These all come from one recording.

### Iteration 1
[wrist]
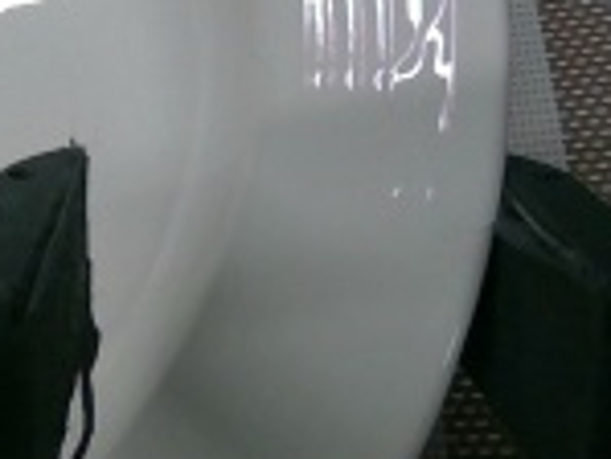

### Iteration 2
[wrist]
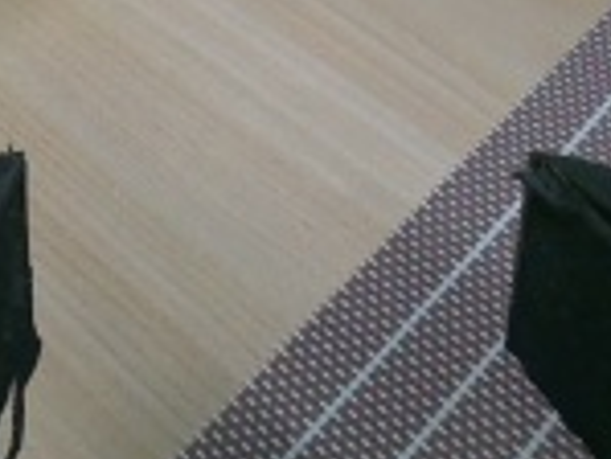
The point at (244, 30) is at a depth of 7.2 inches.
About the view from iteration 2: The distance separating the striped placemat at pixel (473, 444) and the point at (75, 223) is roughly 3.0 inches.
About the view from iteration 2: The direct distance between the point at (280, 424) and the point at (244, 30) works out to 3.2 inches.
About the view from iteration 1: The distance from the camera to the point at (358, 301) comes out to 3.4 inches.
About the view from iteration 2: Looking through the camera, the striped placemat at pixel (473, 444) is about 5.6 inches away.
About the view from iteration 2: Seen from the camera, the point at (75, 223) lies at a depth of 6.3 inches.
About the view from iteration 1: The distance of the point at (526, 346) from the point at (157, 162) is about 2.5 inches.
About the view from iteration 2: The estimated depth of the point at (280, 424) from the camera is 5.6 inches.
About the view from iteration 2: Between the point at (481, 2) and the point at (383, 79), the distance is 1.2 inches.
